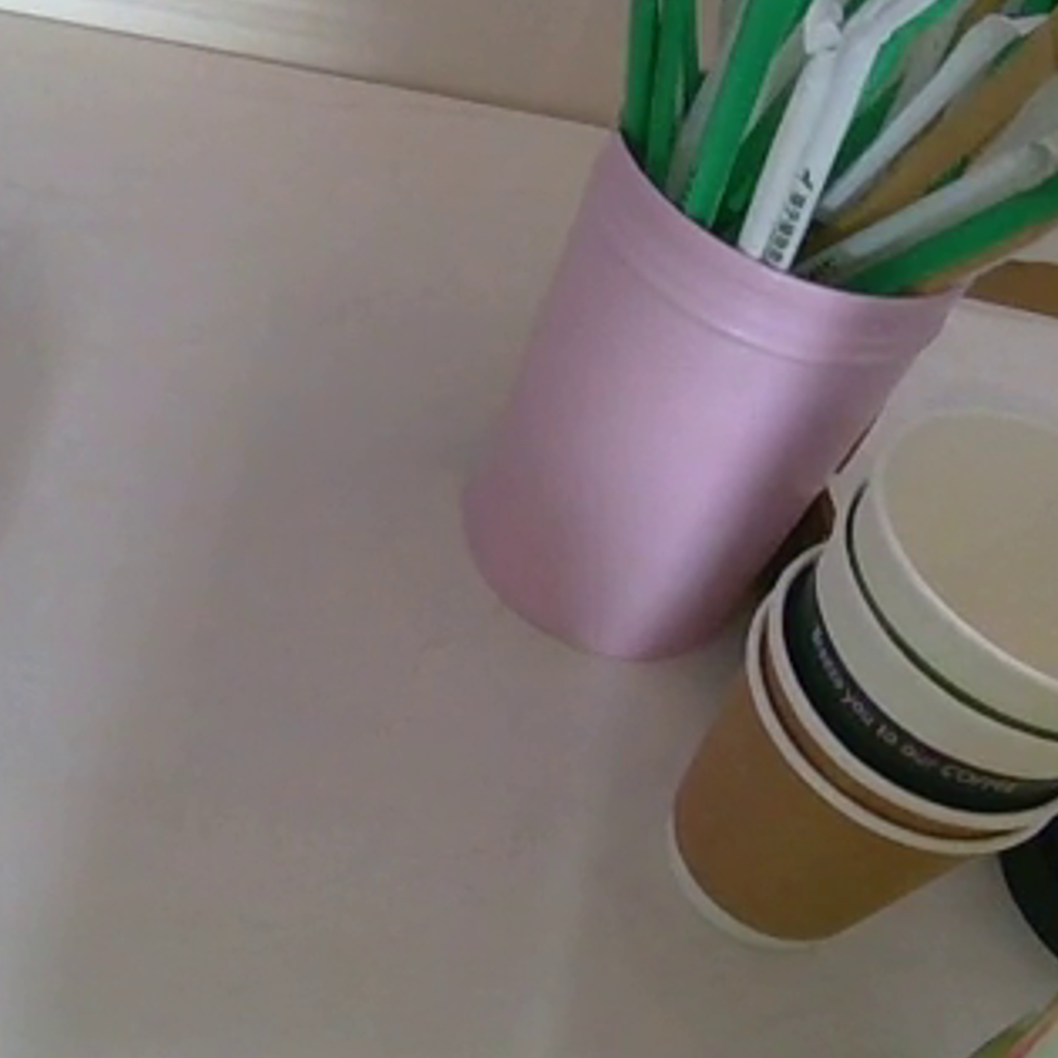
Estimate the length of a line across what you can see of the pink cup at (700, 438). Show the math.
Real size ≈ 9.7 cm
Edge pixels: (521, 360), (816, 489)
Size in the image = √((816 - 521)² + (489 - 360)²) = 322 px
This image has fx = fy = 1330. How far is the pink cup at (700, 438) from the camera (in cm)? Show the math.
Distance = focal length × real size / size in the image = 1330 × 9.7 / 322 = 40.1 cm
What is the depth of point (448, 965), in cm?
36.8
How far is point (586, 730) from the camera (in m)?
0.427
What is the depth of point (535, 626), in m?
0.447
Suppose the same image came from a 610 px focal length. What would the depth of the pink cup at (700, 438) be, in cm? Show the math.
Distance = focal length × real size / size in the image = 610 × 9.7 / 322 = 18.4 cm
